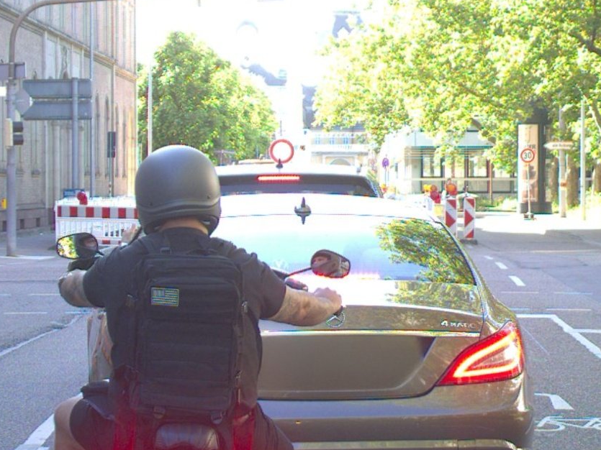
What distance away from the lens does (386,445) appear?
31.6 feet

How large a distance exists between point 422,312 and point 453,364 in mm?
241

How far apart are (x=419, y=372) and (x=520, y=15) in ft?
226

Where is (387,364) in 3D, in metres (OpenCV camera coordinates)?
(0.34, 0.54, 9.71)

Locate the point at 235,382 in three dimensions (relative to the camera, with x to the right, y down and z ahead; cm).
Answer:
(-19, 45, 713)

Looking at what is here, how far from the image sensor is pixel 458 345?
986 centimetres

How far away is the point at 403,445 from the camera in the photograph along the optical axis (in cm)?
961

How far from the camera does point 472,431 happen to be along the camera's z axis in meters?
9.65

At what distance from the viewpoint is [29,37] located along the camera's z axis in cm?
6401

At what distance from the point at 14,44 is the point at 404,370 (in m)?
51.9

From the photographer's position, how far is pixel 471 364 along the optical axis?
975 cm

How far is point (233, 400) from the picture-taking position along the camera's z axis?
714cm

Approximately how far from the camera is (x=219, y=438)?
7.07 metres

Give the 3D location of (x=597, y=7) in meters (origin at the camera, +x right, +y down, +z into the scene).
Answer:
(9.38, -6.84, 77.67)

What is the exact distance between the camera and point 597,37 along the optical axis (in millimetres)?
75430
